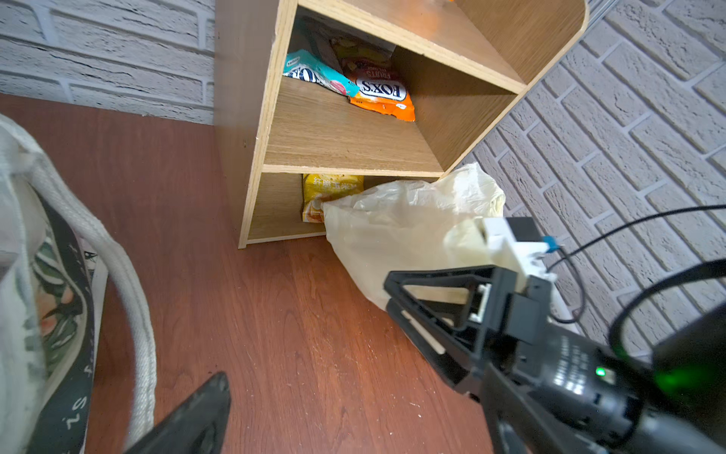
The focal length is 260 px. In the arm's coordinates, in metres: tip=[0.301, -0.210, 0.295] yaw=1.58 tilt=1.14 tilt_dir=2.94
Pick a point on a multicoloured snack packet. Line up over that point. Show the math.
Multicoloured snack packet: pixel (384, 97)
Spot straight below the gripper: (253, 419)
Gap right in the image ≈ 0.096 m
Gap up in the image ≈ 0.418 m
Image right, in the arm's axes = (cos(yaw), sin(yaw)) = (cos(1.58), sin(1.58)) = (-0.009, 1.000)
Image up, in the arm's axes = (-sin(yaw), cos(yaw)) = (-1.000, -0.009)
Move = gap right × image right + gap up × image up = 0.096 × (-0.009, 1.000) + 0.418 × (-1.000, -0.009) = (-0.419, 0.092) m
New position = tip + move = (0.301, -0.210) + (-0.419, 0.092) = (-0.118, -0.118) m
Length of the move = √((-0.419)² + 0.092²) = 0.429 m
Lined up before moving (within 0.02 m)? 0.429 ≥ 0.02, so no
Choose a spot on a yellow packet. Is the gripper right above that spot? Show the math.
Yellow packet: pixel (323, 188)
Spot straight below the gripper: (253, 419)
Gap right in the image ≈ 0.047 m
Gap up in the image ≈ 0.337 m
Image right, in the arm's axes = (cos(yaw), sin(yaw)) = (cos(1.58), sin(1.58)) = (-0.009, 1.000)
Image up, in the arm's axes = (-sin(yaw), cos(yaw)) = (-1.000, -0.009)
Move = gap right × image right + gap up × image up = 0.047 × (-0.009, 1.000) + 0.337 × (-1.000, -0.009) = (-0.337, 0.044) m
New position = tip + move = (0.301, -0.210) + (-0.337, 0.044) = (-0.036, -0.166) m
Length of the move = √((-0.337)² + 0.044²) = 0.340 m
Lined up (within 0.02 m)? 0.340 ≥ 0.02, so no
